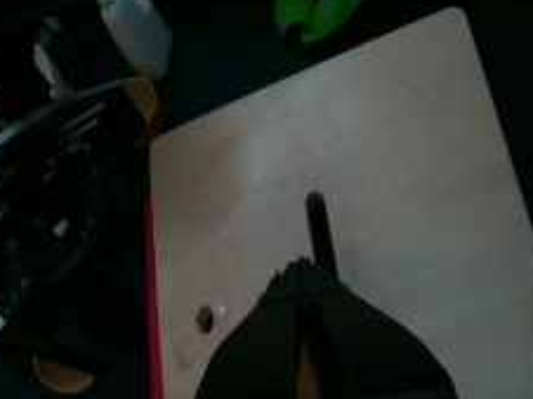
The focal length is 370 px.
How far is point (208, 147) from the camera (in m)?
0.170
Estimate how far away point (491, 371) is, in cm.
12.2
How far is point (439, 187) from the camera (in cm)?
13.8
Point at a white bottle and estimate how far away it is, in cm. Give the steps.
Pixel: (137, 29)
Opposite edges: (119, 44), (160, 16)
Size in the image = √((160 - 119)² + (44 - 16)²) = 50 px
True size ≈ 3.8 cm
Depth = focal length × true size / size in the image = 370 × 3.8 / 50 = 28.1 cm
